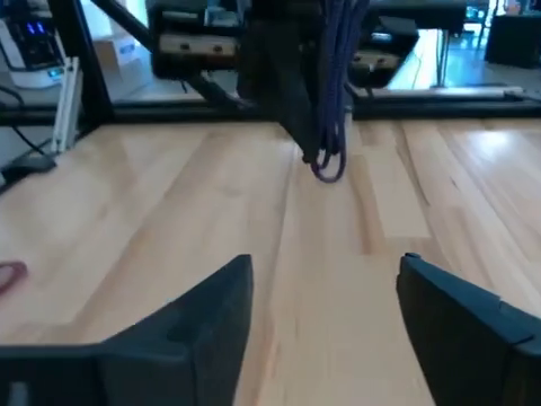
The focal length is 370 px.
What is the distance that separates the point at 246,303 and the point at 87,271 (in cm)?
26.4

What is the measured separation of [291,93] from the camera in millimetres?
213

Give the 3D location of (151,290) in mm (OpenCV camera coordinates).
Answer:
(-91, 67, 287)

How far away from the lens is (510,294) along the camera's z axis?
251 millimetres

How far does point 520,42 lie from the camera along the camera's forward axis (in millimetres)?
3762

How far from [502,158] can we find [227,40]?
378 mm

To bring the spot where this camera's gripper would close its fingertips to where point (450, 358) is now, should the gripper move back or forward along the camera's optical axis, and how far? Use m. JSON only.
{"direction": "back", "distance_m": 0.033}

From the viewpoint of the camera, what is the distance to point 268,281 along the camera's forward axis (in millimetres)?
284

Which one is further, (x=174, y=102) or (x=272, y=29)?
(x=174, y=102)

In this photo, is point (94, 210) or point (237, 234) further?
point (94, 210)

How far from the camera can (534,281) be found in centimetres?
25.9

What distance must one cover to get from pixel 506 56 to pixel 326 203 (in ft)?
15.374

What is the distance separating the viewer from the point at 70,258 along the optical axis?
328 millimetres

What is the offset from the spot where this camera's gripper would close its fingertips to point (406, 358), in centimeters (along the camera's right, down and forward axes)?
(6.6, 7.6, 11.0)

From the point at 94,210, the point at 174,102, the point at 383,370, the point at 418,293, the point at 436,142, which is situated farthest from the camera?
the point at 174,102

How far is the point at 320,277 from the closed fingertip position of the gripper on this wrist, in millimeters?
181

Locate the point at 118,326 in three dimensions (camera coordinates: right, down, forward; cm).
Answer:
(-10.4, 8.6, 25.9)

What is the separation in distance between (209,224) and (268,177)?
4.24 inches

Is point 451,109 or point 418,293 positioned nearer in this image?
point 418,293

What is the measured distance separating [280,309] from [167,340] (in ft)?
0.682

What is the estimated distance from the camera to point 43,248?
0.344 m

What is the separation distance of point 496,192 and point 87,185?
0.460 meters

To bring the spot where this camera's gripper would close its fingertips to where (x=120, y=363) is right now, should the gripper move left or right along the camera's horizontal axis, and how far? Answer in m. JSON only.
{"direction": "left", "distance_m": 0.033}

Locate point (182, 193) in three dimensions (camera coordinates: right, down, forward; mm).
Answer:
(-97, -11, 414)

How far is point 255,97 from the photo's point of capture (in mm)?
245

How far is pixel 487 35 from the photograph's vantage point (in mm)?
4100

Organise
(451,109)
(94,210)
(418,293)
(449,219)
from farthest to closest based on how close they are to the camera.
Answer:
(451,109)
(94,210)
(449,219)
(418,293)
